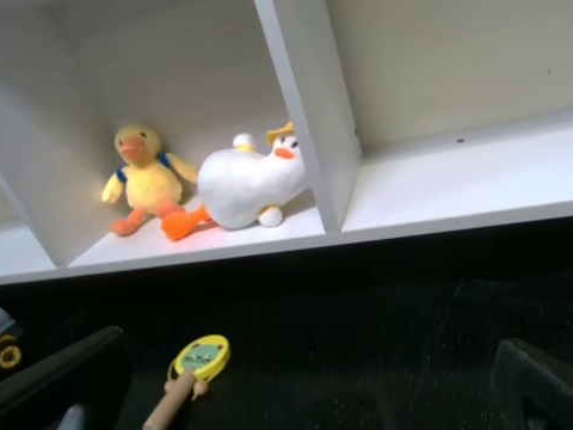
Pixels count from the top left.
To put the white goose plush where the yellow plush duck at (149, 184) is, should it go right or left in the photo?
left
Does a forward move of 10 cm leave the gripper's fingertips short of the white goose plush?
Yes
